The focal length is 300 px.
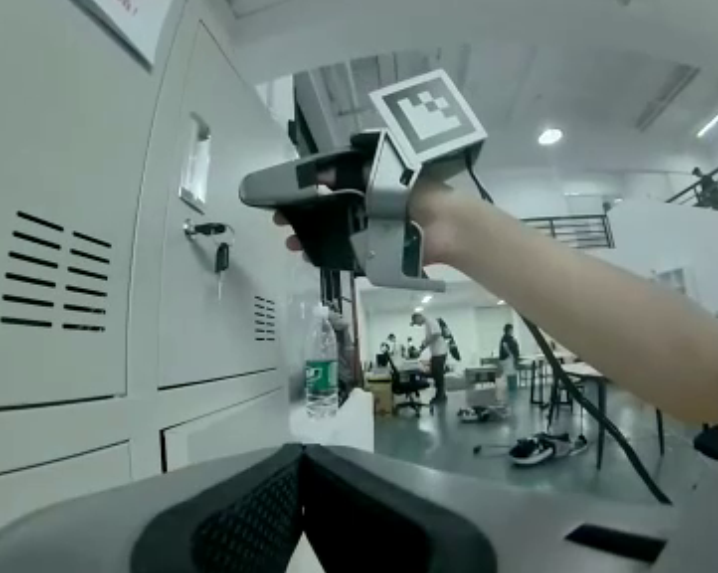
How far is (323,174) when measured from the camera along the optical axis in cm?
21.7

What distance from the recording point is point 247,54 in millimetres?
1048

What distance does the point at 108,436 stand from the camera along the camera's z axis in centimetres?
13.2

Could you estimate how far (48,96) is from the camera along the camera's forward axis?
0.10 m

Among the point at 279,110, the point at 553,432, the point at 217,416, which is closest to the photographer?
the point at 217,416

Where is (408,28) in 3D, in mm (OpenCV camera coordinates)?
(244, -1037, 1026)

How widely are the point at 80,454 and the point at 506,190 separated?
6954mm

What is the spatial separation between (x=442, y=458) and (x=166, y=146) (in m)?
3.16

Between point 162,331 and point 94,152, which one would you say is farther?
point 162,331

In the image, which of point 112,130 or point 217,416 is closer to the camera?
point 112,130

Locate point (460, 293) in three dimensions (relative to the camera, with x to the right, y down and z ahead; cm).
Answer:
(192.9, 12.5, 572.9)

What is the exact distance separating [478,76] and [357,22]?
4.13 m

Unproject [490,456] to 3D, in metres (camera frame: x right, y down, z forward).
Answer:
(1.283, 1.565, 2.569)

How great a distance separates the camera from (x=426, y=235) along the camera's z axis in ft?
0.76

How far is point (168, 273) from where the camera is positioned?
209mm

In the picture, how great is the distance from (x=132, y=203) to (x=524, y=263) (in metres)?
0.29

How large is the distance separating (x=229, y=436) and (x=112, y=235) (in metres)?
0.23

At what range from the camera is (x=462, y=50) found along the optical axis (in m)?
3.61

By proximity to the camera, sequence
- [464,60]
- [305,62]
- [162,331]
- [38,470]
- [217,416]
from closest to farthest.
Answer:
[38,470]
[162,331]
[217,416]
[305,62]
[464,60]

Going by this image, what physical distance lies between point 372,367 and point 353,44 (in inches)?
187.28

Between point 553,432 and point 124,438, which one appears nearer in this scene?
point 124,438

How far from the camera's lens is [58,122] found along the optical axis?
0.11 meters

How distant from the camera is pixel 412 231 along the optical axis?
223 mm
